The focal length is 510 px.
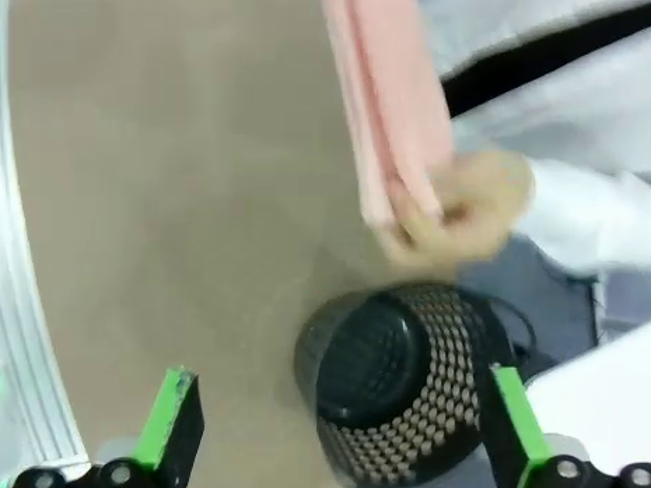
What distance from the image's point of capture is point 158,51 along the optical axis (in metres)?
0.646

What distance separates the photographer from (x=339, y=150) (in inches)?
28.23

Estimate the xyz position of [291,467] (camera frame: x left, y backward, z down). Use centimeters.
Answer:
(4.9, -69.0, 32.7)

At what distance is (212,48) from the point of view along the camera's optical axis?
666mm

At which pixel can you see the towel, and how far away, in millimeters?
(375,59), 325 millimeters

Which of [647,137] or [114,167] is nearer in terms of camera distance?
[647,137]

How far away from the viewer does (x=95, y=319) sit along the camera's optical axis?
2.034 feet

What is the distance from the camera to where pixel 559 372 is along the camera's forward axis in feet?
2.763

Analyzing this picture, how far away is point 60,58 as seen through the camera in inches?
23.88

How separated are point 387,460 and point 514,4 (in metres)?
0.586

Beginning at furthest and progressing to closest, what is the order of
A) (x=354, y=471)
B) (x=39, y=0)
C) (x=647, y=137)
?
(x=39, y=0) → (x=354, y=471) → (x=647, y=137)

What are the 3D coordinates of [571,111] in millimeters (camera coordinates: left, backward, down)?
(-282, -519, -152)

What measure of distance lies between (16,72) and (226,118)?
31.5cm

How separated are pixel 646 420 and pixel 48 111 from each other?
127.5cm

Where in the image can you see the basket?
(396, 379)

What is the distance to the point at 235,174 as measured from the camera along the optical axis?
67.5 centimetres

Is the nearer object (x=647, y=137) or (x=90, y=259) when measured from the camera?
(x=647, y=137)

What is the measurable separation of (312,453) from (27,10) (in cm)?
77.6

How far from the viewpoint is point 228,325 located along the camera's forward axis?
2.197 feet
